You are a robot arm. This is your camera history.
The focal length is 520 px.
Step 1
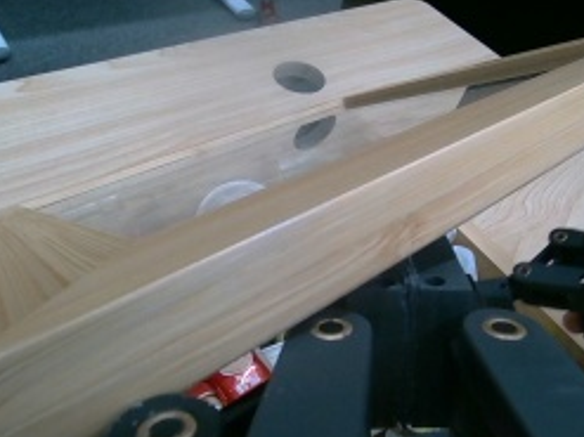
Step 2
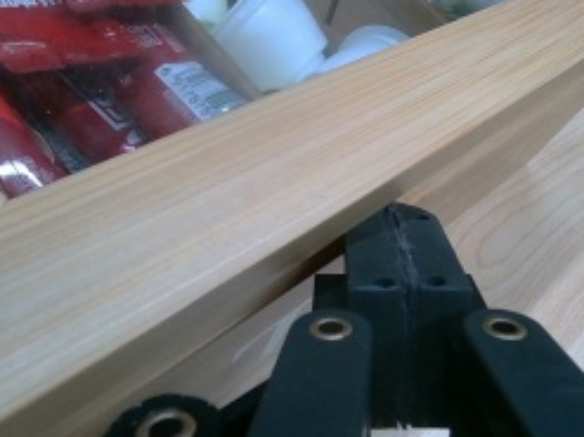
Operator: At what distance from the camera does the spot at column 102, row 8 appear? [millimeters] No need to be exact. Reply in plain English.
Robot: The distance from the camera to the spot at column 102, row 8 is 111 mm.
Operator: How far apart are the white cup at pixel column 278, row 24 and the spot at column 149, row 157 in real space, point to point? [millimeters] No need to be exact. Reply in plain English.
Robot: The white cup at pixel column 278, row 24 and the spot at column 149, row 157 are 107 mm apart.
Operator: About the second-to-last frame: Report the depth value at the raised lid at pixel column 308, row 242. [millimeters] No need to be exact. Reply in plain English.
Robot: The range from the camera to the raised lid at pixel column 308, row 242 is 74 mm.
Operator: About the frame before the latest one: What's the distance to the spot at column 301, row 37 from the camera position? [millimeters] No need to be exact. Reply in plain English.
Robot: The estimated depth of the spot at column 301, row 37 from the camera is 535 mm.
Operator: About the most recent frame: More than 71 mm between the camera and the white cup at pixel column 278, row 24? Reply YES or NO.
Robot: YES
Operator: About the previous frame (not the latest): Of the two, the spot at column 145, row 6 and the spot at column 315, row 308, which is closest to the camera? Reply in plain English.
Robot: Weighing the spot at column 145, row 6 against the spot at column 315, row 308 for camera distance, the nearer is the spot at column 315, row 308.
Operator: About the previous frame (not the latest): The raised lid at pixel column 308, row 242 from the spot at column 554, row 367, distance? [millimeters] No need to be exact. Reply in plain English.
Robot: The distance separating the raised lid at pixel column 308, row 242 and the spot at column 554, row 367 is roughly 36 mm.
